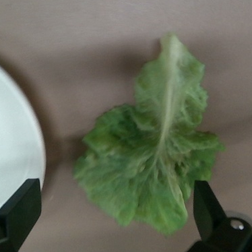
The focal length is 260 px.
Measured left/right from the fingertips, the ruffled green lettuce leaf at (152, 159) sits 2.4 cm to the right.
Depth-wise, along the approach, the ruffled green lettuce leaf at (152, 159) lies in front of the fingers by 5.4 cm.
